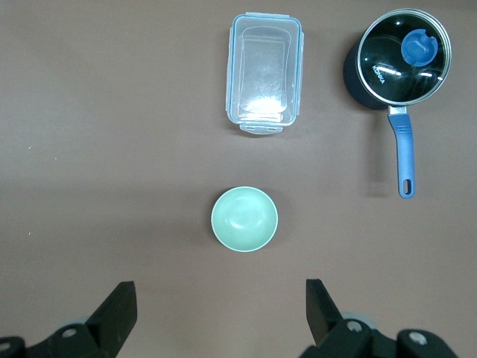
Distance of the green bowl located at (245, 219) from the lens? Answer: ~63.1 centimeters.
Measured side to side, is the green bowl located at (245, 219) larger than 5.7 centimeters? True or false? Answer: True.
